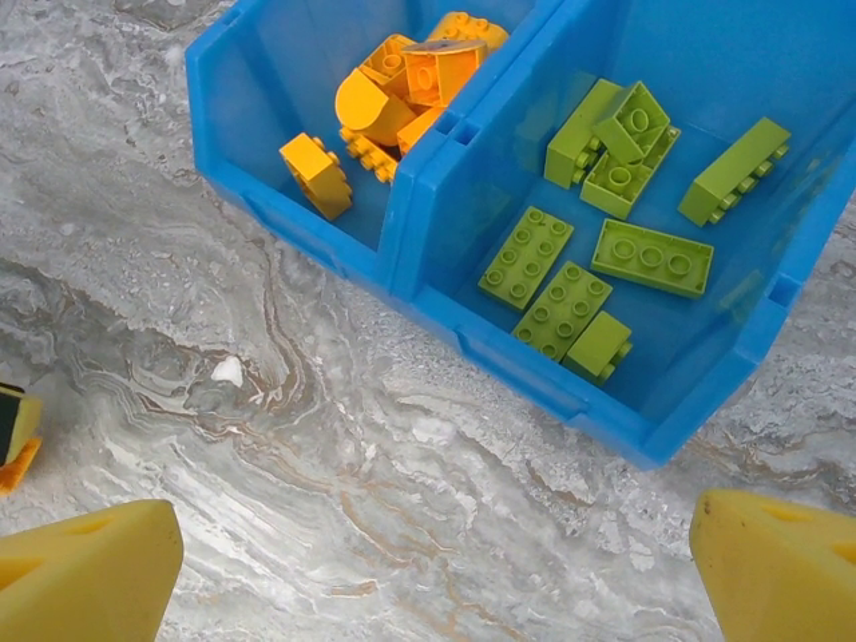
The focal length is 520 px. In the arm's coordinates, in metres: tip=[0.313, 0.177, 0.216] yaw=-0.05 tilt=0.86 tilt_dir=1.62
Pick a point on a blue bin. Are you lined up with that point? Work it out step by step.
Blue bin: at (308, 248)
Spot straight below the gripper: (479, 539)
Gap right in the picture ≈ -0.091 m
Gap up in the picture ≈ 0.162 m
Picture right, in the arm's axes = (cos(yaw), sin(yaw)) = (cos(-0.05), sin(-0.05)) = (0.999, -0.050)
Picture up, in the arm's axes = (-sin(yaw), cos(yaw)) = (0.050, 0.999)
Move = gap right * picture right + gap up * picture up = -0.091 * (0.999, -0.050) + 0.162 * (0.050, 0.999) = (-0.083, 0.166) m
New position = tip + move = (0.313, 0.177) + (-0.083, 0.166) = (0.230, 0.343) m
Distance to move = sqrt((-0.083)^2 + 0.166^2) = 0.186 m
Lined up (within 0.02 m)? 0.186 >= 0.02, so no
